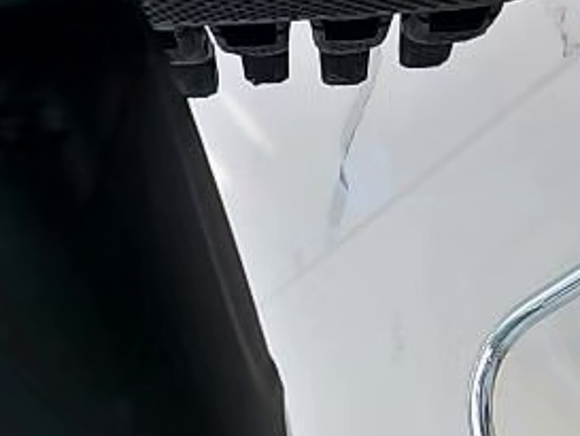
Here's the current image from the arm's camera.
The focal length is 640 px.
For my depth test, please say which of the point at [18, 220] and the point at [374, 169] is the farther object.
The point at [374, 169].
How much distance separates the camera from the point at [504, 60]?
49.6 centimetres.
Let me check the distance from the point at [18, 220] to the point at [504, 60].
50.0 centimetres.
In terms of distance to the camera, which is greater: the point at [143, 154] or the point at [326, 237]?
The point at [326, 237].
Distance of the point at [143, 154] relative to the point at [330, 200]?
48.9 centimetres.
Where along the depth axis is the point at [366, 309], counting from the camera?
55.3 centimetres.
How long would a straight line from the point at [326, 237] to the point at [366, 309] be?
7.1 centimetres.
distance from camera to the point at [330, 200]?
54.1 centimetres.
